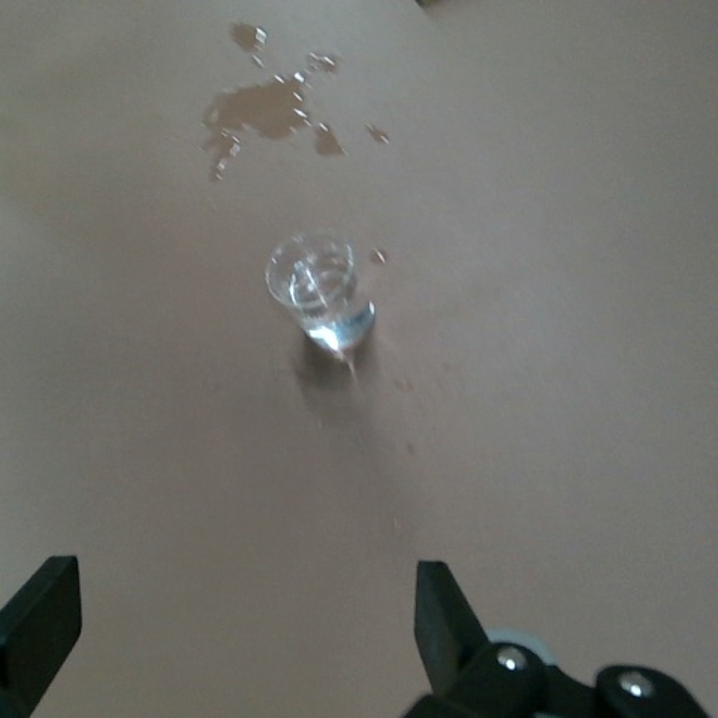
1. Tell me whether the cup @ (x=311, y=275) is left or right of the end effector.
right
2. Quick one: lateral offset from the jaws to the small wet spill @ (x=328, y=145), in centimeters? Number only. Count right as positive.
+4.0
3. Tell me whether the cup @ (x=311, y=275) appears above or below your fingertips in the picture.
above
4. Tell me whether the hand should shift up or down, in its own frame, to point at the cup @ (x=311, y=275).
up
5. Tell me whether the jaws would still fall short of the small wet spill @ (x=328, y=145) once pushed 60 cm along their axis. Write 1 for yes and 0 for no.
0
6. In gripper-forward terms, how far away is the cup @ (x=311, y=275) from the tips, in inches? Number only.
8.7
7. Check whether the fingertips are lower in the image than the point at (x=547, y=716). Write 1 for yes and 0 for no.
0
